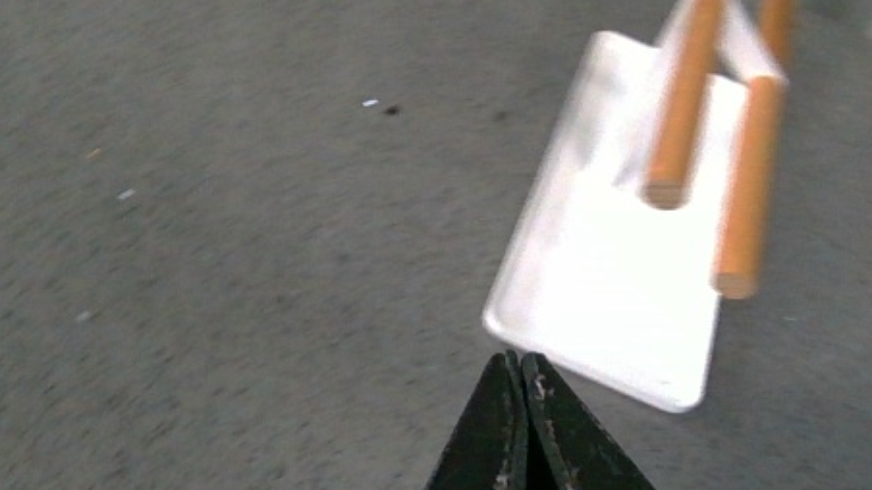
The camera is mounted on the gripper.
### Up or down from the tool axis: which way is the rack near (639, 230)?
Move the gripper down.

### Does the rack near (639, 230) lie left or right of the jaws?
Pretty sure it's right.

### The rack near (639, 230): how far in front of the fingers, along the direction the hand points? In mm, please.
The rack near (639, 230) is 282 mm ahead.

